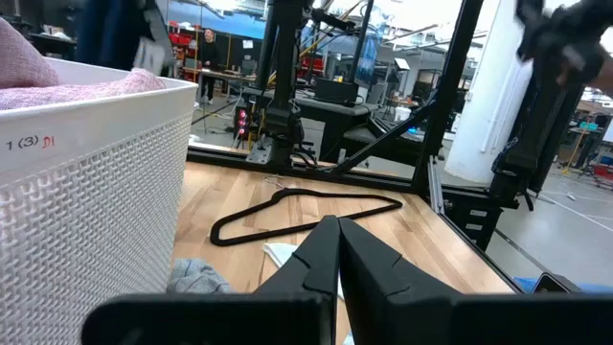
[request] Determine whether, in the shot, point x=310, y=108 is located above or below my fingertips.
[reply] Above
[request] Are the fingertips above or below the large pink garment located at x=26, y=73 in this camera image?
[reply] Below
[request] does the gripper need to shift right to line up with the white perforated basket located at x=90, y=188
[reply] Nope
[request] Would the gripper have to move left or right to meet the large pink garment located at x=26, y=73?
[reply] Left
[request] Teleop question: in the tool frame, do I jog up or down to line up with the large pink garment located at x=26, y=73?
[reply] Up
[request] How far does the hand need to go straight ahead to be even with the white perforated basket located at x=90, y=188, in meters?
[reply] 0.042 meters
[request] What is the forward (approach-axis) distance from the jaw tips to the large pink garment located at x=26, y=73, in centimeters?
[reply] 12.9 centimeters
